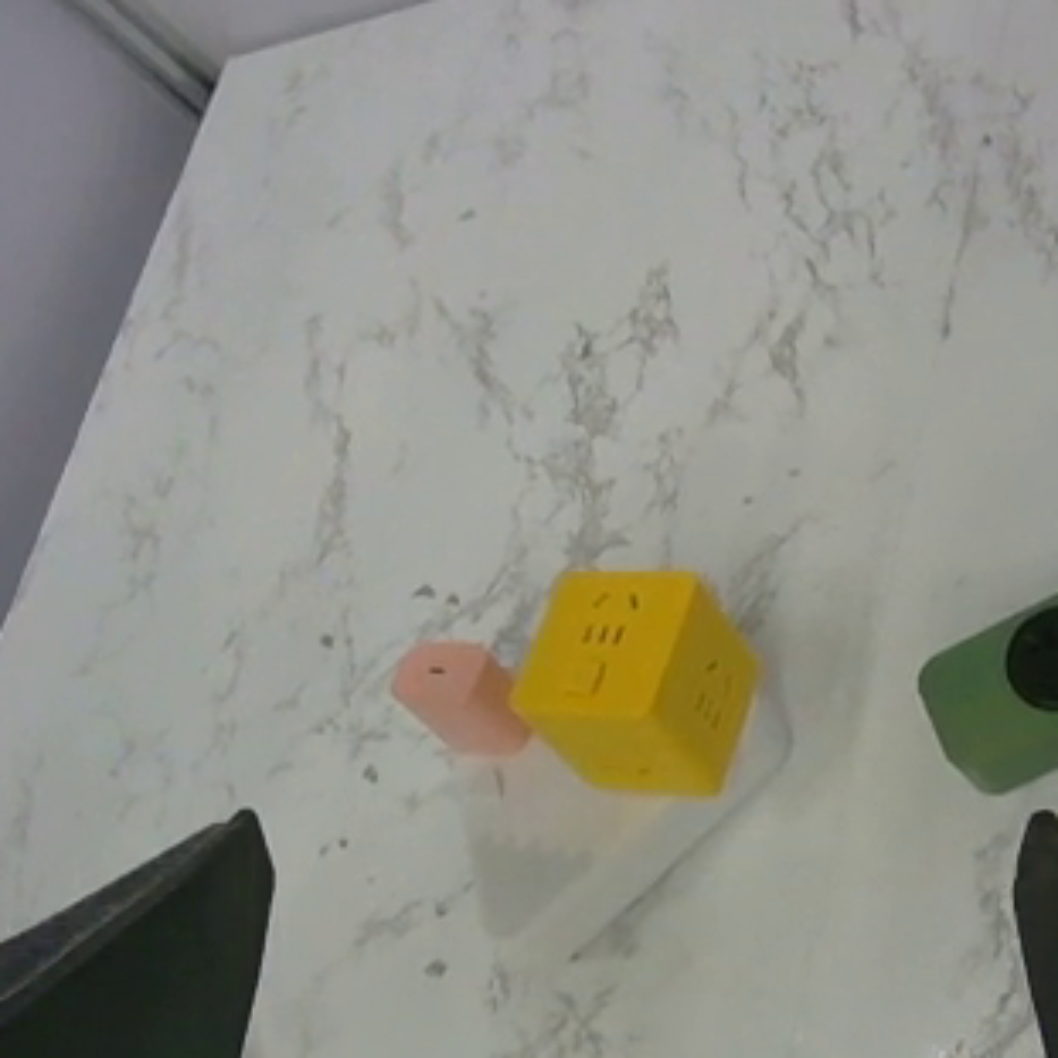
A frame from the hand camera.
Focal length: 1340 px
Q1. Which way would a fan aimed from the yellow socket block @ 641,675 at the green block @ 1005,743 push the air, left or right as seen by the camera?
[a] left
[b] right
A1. b

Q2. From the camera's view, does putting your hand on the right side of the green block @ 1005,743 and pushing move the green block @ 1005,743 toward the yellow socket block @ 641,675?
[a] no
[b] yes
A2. b

